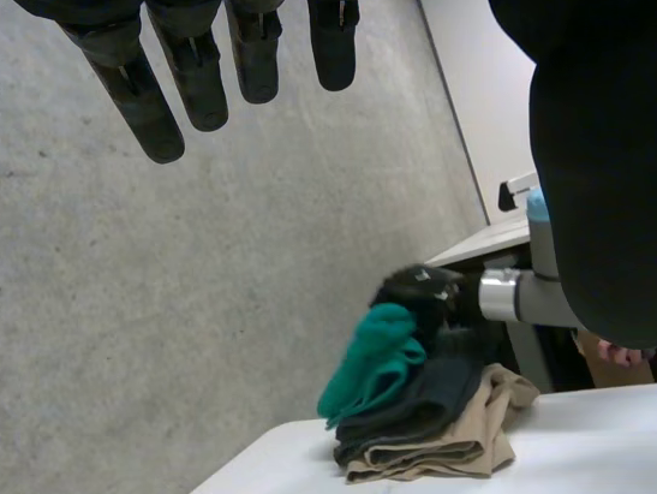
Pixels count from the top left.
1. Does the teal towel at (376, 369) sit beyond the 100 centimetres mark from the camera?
no
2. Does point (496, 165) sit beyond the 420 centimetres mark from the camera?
no
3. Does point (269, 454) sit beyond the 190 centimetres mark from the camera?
no
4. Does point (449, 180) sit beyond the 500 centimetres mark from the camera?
no
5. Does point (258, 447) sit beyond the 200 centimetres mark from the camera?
no
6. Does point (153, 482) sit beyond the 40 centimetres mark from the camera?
yes
